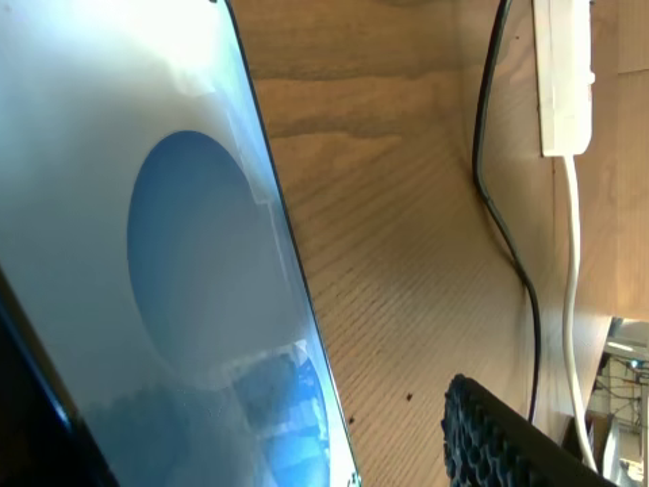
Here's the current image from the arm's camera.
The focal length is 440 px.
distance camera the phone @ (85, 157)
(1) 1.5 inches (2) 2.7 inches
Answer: 2
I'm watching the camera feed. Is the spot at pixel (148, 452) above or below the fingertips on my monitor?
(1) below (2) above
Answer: 1
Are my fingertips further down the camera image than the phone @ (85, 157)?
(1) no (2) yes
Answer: 2
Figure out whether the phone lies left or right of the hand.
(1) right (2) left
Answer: 2
